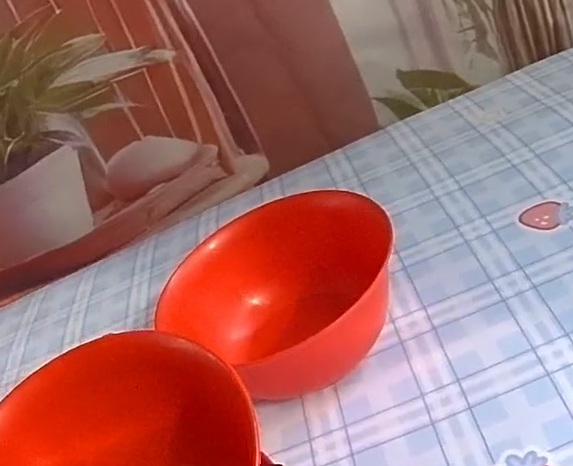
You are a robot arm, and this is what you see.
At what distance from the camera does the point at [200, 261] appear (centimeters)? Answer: 33.8
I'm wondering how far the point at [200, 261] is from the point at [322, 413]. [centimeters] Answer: 10.3
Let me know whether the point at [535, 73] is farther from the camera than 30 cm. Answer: Yes
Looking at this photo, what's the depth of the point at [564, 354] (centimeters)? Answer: 25.5
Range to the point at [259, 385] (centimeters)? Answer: 27.1
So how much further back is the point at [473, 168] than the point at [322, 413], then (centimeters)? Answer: 10.9
